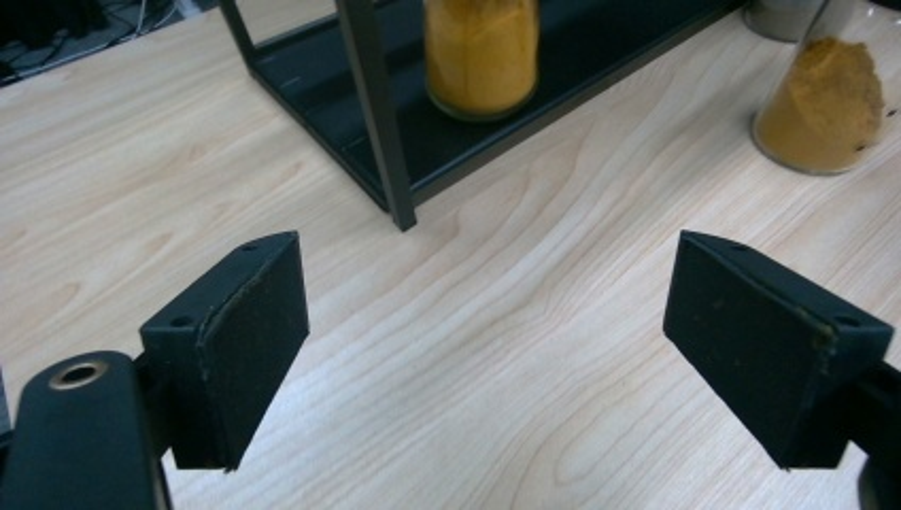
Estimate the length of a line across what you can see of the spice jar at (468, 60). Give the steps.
Actual span ≈ 6.6 cm
Edges: (426, 60), (538, 60)
Span in the image = 538 - 426 = 112 px
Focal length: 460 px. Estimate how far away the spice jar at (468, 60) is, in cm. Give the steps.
Distance from the camera = focal length · actual span / span in the image = 460 · 6.6 / 112 = 27.1 cm
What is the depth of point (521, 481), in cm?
16.7
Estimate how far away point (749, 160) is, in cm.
25.6
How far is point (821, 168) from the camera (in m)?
0.247
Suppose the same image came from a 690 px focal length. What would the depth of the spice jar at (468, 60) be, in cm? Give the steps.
Distance from the camera = focal length · actual span / span in the image = 690 · 6.6 / 112 = 40.7 cm
